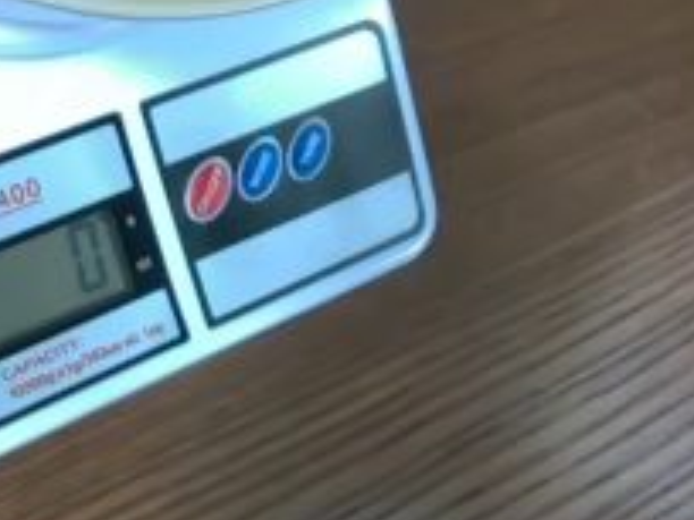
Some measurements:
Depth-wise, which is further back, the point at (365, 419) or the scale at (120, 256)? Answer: The point at (365, 419) is further.
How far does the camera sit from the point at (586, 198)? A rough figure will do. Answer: About 34 cm.
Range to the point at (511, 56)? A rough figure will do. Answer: About 33 cm.
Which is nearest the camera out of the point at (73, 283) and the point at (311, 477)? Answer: The point at (73, 283), I think.
